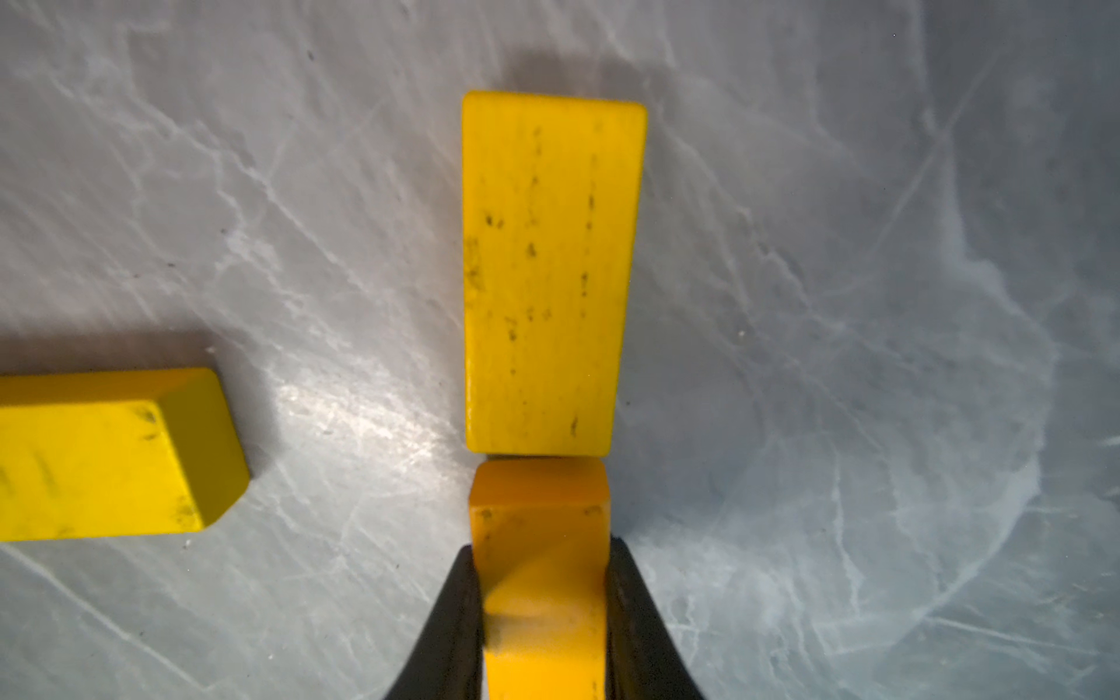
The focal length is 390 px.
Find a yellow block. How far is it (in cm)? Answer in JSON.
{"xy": [122, 458], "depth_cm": 7.6}
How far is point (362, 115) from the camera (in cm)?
7.2
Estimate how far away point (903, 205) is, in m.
0.079
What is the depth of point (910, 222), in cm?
8.0
